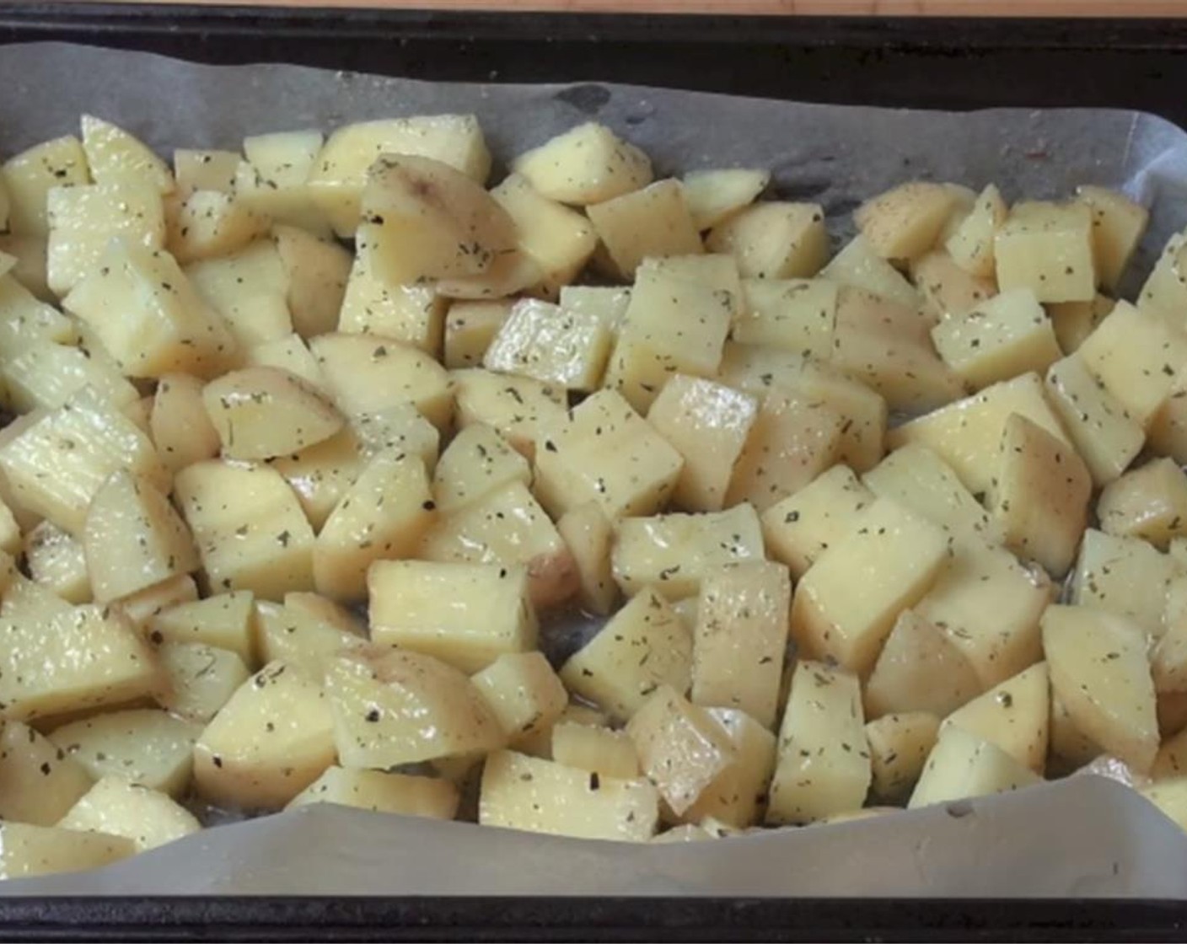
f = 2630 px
the diced potato seen at (x=980, y=429) depth estimate: 60.4cm
